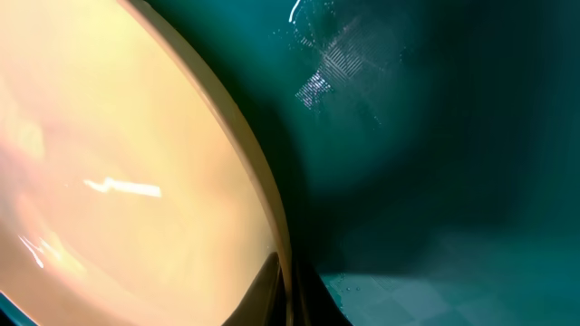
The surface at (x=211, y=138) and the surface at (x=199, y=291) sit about 70 mm from each other.
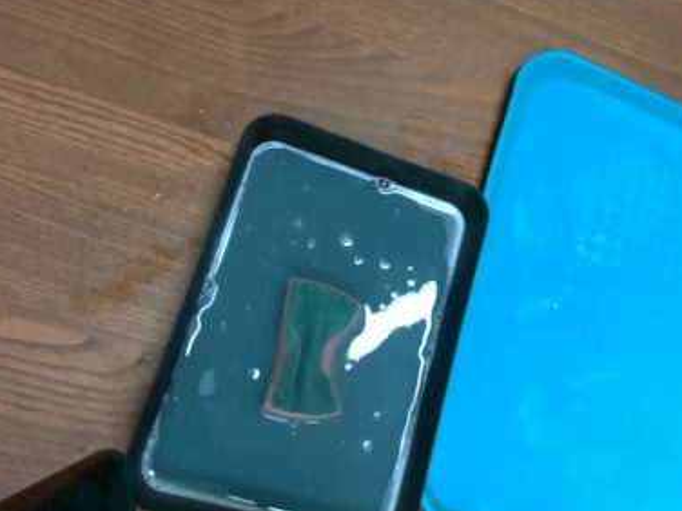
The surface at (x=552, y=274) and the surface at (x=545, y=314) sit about 35 mm from each other.
